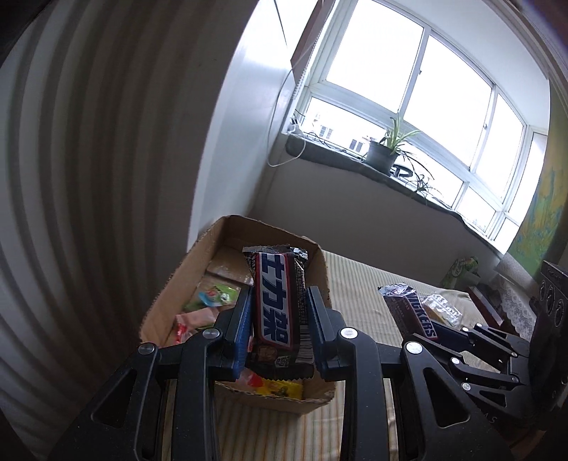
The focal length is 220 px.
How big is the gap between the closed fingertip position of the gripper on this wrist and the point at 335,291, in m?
0.265

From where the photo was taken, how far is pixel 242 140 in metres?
0.330

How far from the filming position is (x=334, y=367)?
0.213ft

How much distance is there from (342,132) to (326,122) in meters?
0.137

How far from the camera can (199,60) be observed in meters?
0.135

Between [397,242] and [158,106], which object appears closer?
[158,106]

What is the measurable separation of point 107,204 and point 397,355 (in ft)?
1.024

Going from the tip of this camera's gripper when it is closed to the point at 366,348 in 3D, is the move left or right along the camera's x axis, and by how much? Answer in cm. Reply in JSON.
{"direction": "right", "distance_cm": 3.1}

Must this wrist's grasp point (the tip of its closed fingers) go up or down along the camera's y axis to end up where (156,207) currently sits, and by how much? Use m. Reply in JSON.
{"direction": "up", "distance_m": 0.065}

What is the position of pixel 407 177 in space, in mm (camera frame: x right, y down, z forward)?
(873, -401, 1281)

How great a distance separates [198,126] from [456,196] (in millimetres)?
2128

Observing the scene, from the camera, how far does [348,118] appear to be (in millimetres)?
1346

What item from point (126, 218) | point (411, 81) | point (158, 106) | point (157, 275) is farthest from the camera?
point (411, 81)

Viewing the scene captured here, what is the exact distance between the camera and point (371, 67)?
3.705 ft

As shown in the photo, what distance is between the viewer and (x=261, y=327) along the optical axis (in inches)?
3.90

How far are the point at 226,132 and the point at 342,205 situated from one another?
68.2 centimetres

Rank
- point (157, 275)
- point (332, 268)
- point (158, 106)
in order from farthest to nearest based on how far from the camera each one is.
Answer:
point (332, 268) → point (157, 275) → point (158, 106)

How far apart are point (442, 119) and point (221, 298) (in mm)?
1968

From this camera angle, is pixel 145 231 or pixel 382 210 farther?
pixel 382 210

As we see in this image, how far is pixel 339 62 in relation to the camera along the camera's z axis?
1140 millimetres

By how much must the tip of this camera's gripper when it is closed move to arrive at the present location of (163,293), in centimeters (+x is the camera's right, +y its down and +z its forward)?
(-10.6, 1.7, 4.4)

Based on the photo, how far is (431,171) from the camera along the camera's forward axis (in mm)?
1420

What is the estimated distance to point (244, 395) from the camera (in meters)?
0.130

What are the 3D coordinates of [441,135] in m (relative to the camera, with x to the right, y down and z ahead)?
(1.316, -0.820, 1.277)

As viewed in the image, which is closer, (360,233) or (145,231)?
(145,231)

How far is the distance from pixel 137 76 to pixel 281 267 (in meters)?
0.233

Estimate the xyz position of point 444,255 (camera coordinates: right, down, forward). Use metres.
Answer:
(0.859, 0.102, 0.897)
